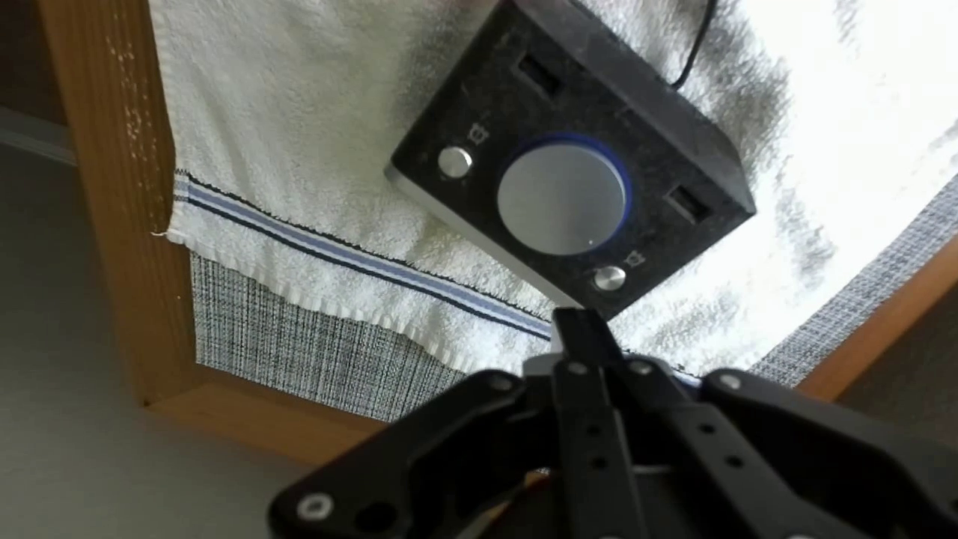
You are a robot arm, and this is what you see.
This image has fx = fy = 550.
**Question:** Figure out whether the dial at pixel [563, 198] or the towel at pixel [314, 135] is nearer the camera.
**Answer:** dial

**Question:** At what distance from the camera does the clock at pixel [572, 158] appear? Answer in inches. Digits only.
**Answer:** 6.2

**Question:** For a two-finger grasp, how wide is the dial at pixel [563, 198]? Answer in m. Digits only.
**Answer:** 0.039

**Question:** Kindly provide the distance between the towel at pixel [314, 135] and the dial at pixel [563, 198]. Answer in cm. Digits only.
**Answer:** 13.0

